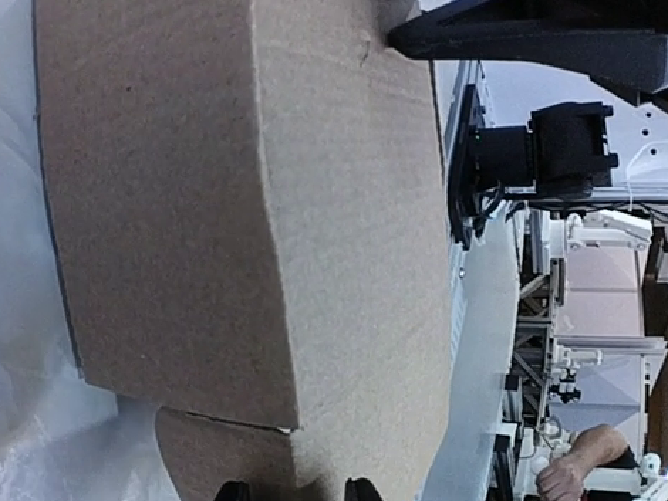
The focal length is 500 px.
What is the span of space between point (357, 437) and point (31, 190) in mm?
93

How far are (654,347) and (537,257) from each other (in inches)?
87.94

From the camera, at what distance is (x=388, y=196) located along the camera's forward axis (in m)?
0.122

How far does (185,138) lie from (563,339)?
3566mm

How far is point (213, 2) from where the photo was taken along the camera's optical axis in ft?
0.242

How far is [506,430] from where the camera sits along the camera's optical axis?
0.805m

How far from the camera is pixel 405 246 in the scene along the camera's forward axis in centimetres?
13.4

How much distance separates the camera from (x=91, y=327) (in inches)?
4.04

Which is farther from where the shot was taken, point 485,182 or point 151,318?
point 485,182

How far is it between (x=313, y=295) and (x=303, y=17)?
5.1 cm

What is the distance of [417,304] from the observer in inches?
5.58

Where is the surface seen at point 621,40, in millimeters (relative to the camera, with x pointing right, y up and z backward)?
(77, 55, -111)

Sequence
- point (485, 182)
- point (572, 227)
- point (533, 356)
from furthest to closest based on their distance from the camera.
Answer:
point (533, 356) → point (572, 227) → point (485, 182)

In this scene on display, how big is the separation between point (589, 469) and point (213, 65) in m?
1.001

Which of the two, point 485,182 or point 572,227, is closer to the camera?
point 485,182

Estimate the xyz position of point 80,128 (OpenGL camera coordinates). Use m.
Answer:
(-0.052, 0.025, -0.092)

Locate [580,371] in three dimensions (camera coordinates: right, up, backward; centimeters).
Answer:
(171.8, -82.5, -313.6)

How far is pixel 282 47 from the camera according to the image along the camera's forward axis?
0.081m

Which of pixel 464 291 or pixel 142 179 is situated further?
pixel 464 291

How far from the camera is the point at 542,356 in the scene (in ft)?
10.469

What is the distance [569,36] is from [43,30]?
128 millimetres

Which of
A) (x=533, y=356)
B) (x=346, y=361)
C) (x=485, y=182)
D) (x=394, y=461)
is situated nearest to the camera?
(x=346, y=361)

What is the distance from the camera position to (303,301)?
0.086m
